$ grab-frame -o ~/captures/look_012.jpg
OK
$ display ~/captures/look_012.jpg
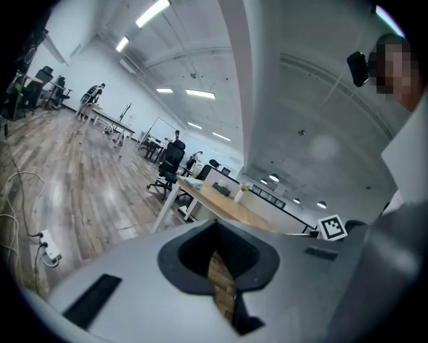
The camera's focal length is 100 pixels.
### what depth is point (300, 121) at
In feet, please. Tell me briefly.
7.5 feet, roughly.

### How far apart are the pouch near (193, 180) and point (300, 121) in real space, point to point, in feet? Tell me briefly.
The distance is about 11.2 feet.

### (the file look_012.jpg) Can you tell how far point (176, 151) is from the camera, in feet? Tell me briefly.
Its depth is about 6.9 feet.

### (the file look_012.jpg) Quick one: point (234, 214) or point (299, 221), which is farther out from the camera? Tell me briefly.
I think point (299, 221).

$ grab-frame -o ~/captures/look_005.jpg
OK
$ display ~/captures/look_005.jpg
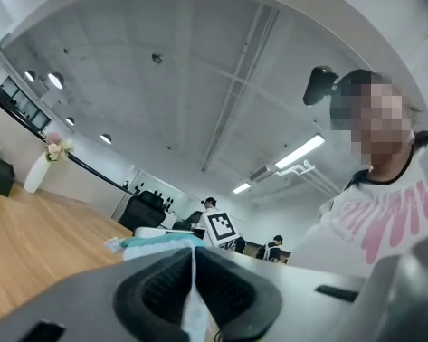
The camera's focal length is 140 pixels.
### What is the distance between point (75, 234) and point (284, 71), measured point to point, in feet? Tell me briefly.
Somewhere around 9.3 feet.

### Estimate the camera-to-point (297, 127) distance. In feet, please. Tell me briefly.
Its depth is about 8.3 feet.

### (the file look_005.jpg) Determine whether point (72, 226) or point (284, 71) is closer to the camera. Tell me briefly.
point (72, 226)

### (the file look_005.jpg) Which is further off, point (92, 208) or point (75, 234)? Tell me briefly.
Probably point (92, 208).

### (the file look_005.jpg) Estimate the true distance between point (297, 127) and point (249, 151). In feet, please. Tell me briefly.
Straight line: 4.8 feet.

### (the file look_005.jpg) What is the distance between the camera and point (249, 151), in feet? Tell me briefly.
Around 12.3 feet.

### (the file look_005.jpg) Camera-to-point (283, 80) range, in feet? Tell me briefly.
Somewhere near 6.3 feet.

